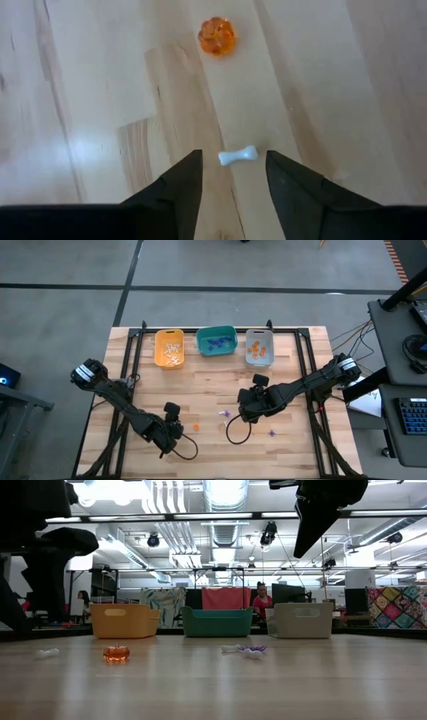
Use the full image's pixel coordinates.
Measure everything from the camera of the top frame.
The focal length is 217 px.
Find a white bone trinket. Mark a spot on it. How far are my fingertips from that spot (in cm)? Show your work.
Where the fingertips would meet: at (235, 159), depth ≈ 11.0 cm
White bone trinket: at (238, 154), depth ≈ 13.8 cm
Forward = object depth - fingertip depth = 13.8 - 11.0 = 2.8 cm
Right of the fingertips ≈ 0.5 cm
Down from the fingertips ≈ 0.2 cm
Total distance = sqrt(forward^2 + right^2 + down^2) = sqrt(2.8^2 + 0.5^2 + 0.2^2) = 2.9 cm
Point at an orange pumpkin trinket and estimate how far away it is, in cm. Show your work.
Position in the image: (217, 36)
Edge pixels: (217, 17), (217, 56)
Apparent size = 56 - 17 = 39 px
Physical size ≈ 2.4 cm
Depth = focal length * physical size / apparent size = 217 * 2.4 / 39 = 13.4 cm
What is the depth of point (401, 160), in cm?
11.0
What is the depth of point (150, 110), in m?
0.160
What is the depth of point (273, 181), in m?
0.095
